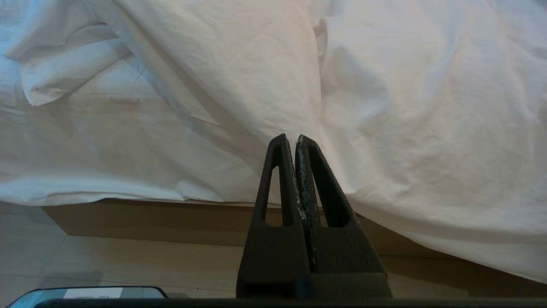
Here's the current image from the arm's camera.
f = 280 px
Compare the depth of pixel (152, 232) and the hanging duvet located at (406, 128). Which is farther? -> pixel (152, 232)
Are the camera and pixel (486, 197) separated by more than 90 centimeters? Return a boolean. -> false
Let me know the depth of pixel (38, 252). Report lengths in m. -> approx. 0.819 meters
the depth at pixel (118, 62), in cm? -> approx. 44.8 centimeters
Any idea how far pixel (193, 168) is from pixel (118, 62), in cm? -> approx. 21.2 centimeters
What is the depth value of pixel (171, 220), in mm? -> approx. 705 millimeters
